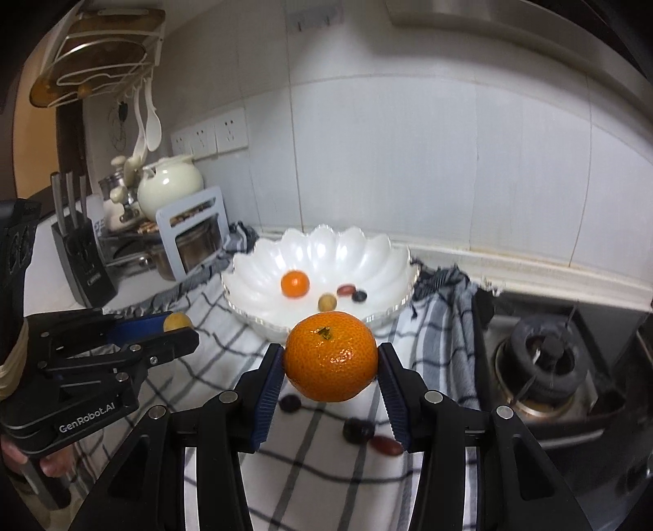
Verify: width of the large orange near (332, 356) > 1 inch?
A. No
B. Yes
B. Yes
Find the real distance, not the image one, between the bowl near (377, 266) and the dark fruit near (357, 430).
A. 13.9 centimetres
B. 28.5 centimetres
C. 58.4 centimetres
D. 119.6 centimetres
B. 28.5 centimetres
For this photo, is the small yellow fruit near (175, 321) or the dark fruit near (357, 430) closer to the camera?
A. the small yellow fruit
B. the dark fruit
A. the small yellow fruit
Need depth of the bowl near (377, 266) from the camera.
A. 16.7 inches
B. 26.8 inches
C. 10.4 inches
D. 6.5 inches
A. 16.7 inches
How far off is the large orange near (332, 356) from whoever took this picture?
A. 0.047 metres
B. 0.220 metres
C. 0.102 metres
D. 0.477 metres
C. 0.102 metres
